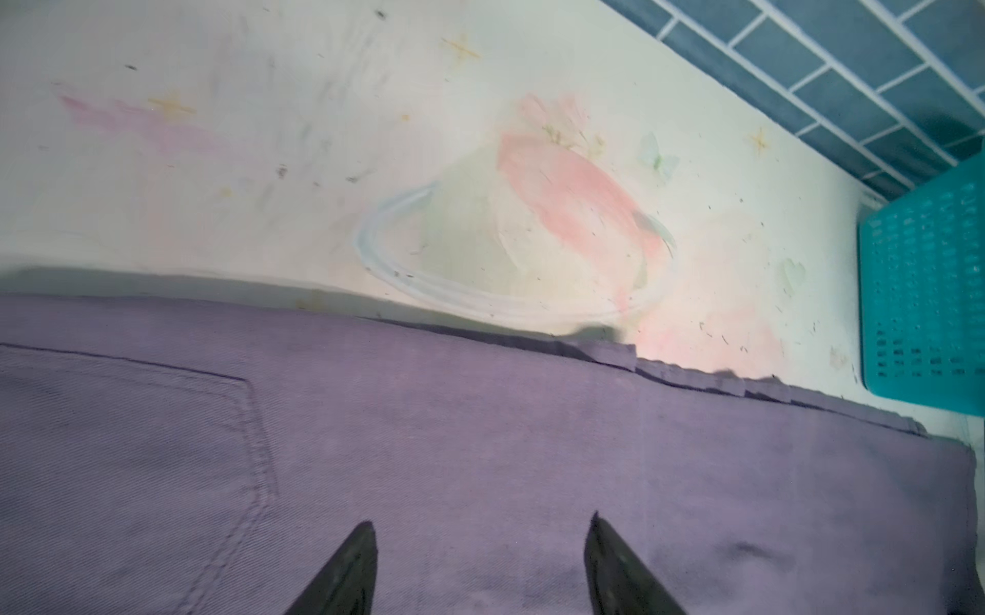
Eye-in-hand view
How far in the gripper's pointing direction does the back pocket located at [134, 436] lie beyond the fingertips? about 71 mm
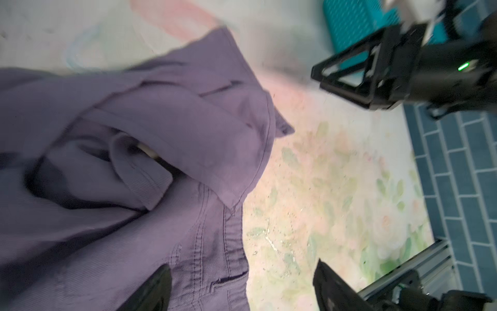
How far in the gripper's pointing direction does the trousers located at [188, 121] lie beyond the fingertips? about 178 mm
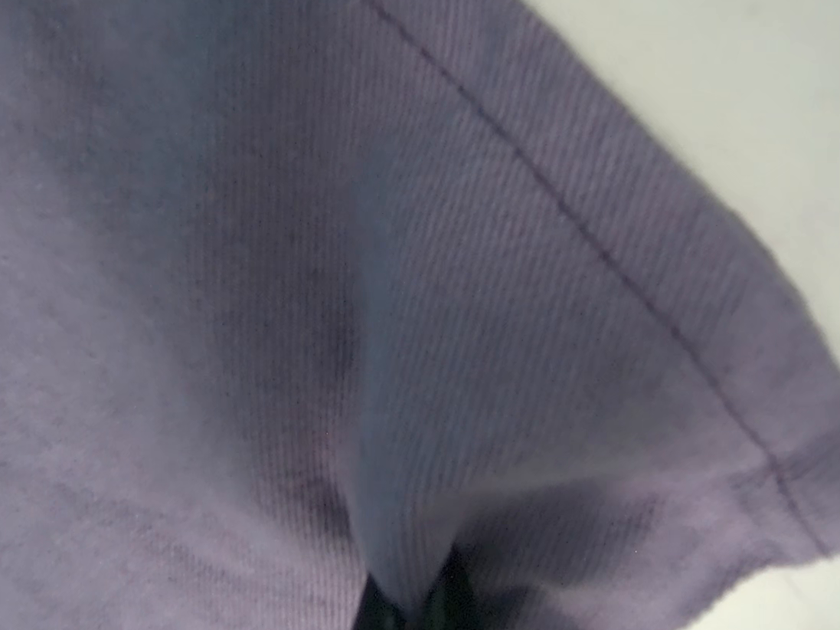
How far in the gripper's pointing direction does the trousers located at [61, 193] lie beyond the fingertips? about 26 mm
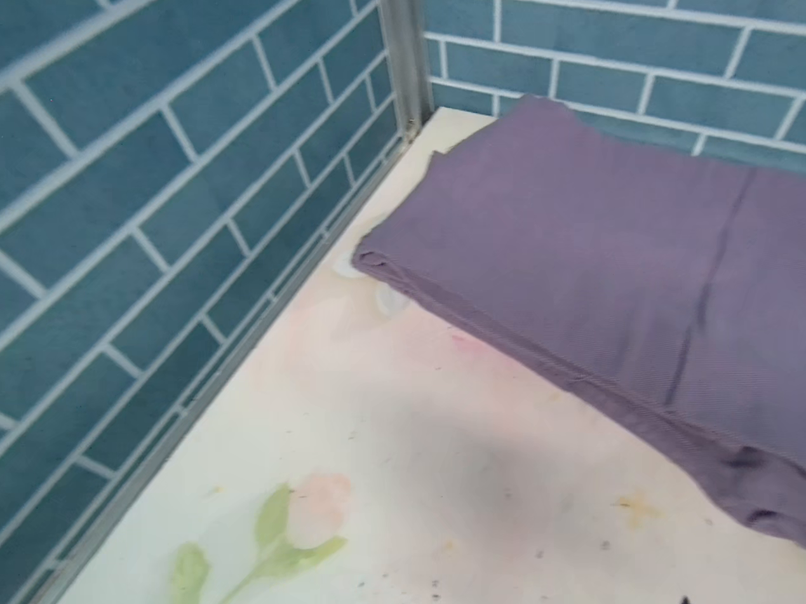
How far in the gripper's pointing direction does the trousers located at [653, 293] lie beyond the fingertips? about 246 mm
